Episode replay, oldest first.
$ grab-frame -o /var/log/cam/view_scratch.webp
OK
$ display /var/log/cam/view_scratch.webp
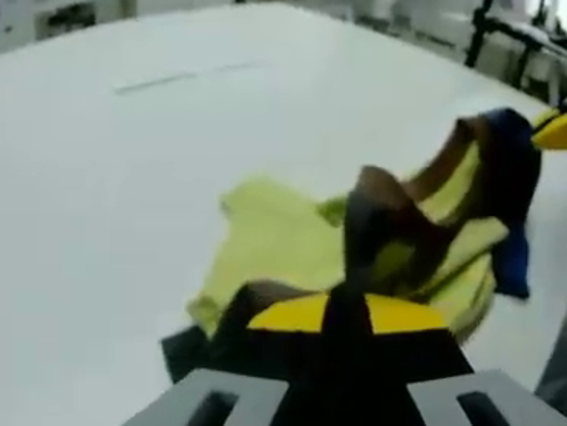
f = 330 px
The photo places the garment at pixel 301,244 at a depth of 23.5 cm.
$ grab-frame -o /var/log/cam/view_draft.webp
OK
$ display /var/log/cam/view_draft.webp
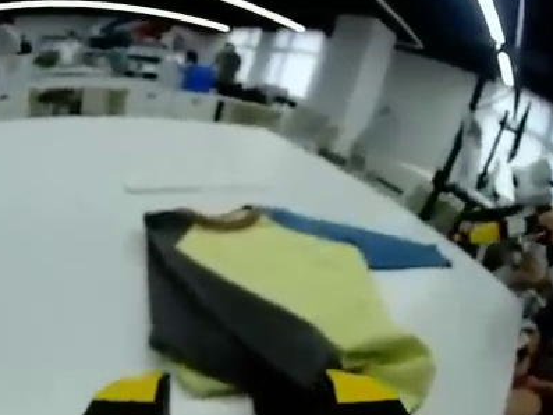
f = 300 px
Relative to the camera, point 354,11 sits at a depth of 397.2 cm.
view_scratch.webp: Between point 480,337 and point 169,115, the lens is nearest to point 480,337.
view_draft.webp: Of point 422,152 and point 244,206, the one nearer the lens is point 244,206.
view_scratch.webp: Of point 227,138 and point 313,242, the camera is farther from point 227,138.
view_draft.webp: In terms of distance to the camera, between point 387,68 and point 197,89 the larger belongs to point 387,68.
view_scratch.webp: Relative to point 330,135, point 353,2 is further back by 195.2 cm.
